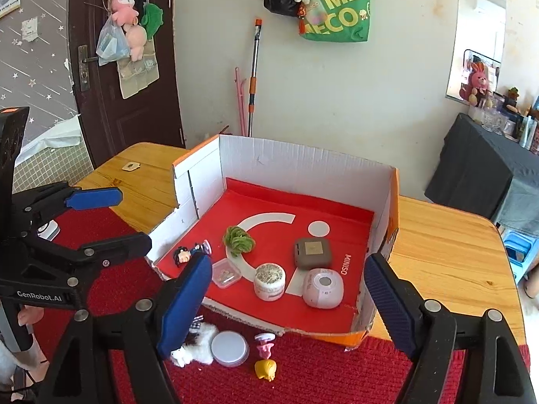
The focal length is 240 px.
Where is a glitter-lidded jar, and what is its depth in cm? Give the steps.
Position in the image: (270, 281)
Endpoints: (253, 281), (285, 283)
Span in pixels = sqrt((285 - 253)^2 + (283 - 281)^2) = 32 px
Physical span ≈ 3.4 cm
Depth = focal length * physical span / span in pixels = 240 * 3.4 / 32 = 25.5 cm
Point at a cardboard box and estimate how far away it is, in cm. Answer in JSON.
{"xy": [300, 162], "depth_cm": 35.4}
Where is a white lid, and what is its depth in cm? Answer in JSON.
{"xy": [230, 349], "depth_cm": 19.7}
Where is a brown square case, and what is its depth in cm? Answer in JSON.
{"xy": [313, 253], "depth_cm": 29.4}
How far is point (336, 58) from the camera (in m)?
1.091
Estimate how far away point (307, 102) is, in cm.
129.4
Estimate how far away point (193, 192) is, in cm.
34.2
